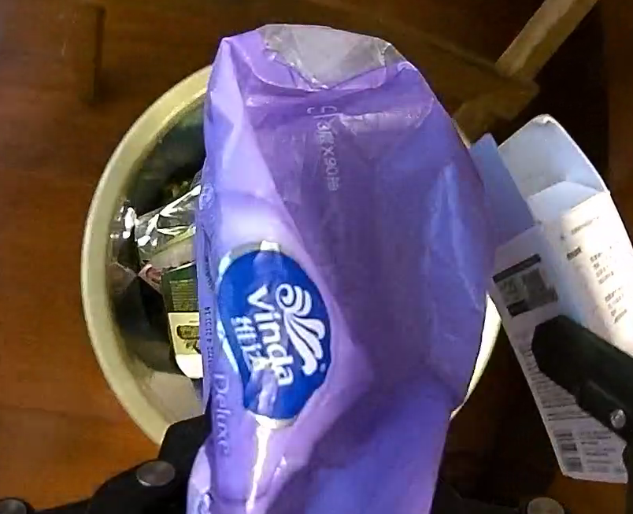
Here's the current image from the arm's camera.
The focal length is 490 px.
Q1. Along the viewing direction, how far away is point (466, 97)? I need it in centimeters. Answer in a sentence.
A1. Point (466, 97) is at a depth of 43.5 cm.

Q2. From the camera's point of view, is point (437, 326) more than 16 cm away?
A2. no

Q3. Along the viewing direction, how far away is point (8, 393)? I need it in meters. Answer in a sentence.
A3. From the viewpoint of this photo, point (8, 393) is 0.410 m away.

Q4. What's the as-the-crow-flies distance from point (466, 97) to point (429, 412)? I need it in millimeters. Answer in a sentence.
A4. The straight-line distance between point (466, 97) and point (429, 412) is 427 mm.

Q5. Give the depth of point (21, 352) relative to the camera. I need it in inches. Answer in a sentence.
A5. In camera coordinates, point (21, 352) has a depth of 16.3 in.

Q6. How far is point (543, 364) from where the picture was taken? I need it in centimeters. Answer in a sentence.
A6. Measured from the camera, point (543, 364) is 12.6 cm away.

